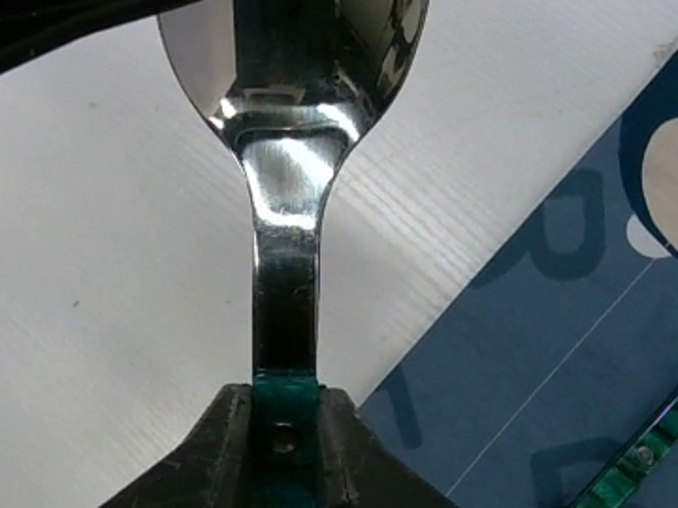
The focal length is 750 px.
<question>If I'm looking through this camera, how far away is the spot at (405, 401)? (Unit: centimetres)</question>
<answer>30.7 cm from the camera.</answer>
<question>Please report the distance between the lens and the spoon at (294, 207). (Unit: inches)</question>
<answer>The depth is 5.2 in.</answer>
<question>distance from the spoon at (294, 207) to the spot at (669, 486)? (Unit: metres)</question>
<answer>That's roughly 0.234 m.</answer>
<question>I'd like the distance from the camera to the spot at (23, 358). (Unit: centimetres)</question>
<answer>Close to 32.7 cm.</answer>
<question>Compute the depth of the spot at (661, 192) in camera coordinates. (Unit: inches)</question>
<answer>Roughly 12.1 in from the viewpoint.</answer>
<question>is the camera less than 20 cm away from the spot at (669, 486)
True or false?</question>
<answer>false</answer>
